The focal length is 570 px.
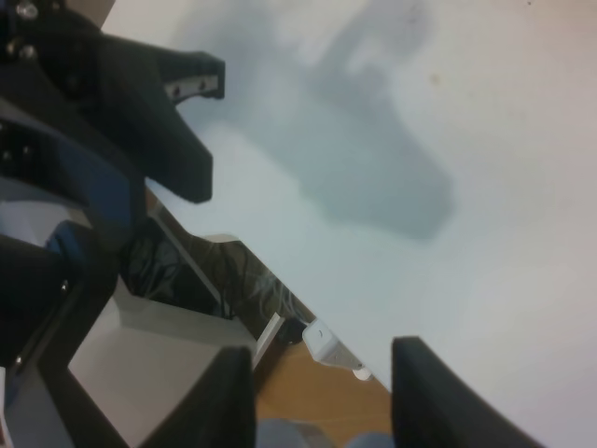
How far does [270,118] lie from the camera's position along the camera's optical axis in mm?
433

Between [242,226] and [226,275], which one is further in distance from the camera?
[226,275]

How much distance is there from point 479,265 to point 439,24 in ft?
0.494

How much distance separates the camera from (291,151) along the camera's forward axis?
40.6cm

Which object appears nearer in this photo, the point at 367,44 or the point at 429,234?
the point at 429,234

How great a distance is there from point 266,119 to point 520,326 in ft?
0.838

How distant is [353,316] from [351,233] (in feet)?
0.167

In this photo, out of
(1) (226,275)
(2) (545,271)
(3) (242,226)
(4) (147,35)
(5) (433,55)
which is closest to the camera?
(2) (545,271)

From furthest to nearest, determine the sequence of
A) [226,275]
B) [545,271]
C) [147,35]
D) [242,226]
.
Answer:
[226,275] → [147,35] → [242,226] → [545,271]

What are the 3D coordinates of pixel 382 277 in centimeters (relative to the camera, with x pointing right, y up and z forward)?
(4.5, -2.9, 31.3)

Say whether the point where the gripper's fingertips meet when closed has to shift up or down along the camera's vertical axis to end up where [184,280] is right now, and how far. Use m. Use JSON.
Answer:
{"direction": "down", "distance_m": 0.134}

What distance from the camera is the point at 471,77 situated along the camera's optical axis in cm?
31.1

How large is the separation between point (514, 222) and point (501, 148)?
0.041 m

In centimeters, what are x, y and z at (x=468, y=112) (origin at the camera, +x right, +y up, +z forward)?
(9.0, 6.0, 30.7)

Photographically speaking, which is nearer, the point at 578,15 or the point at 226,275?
the point at 578,15

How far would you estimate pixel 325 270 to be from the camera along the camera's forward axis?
1.143 feet

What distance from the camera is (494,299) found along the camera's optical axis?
0.263m

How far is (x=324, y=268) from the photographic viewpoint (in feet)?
1.146

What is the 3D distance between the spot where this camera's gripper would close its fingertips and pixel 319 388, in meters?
1.140

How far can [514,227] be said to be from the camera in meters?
0.266

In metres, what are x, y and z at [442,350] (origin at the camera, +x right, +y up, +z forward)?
(0.068, -0.060, 0.274)

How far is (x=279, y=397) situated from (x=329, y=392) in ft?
0.507

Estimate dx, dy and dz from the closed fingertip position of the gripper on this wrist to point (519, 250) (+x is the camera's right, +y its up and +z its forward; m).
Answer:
(0.097, 0.018, 0.142)

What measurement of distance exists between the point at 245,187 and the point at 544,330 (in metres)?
0.247

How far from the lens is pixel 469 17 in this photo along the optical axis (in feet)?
1.057

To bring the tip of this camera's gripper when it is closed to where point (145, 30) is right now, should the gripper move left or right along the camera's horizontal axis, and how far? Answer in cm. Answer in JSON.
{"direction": "left", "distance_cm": 17.3}

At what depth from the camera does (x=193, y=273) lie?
5.424 feet
